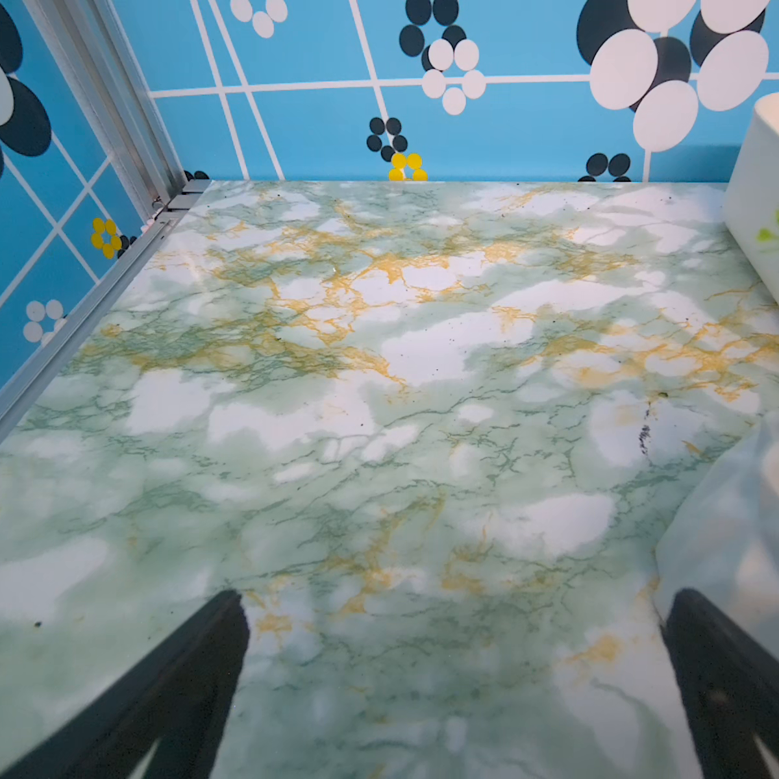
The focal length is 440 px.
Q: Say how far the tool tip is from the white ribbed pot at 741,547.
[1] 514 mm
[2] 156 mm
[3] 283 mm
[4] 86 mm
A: [4]
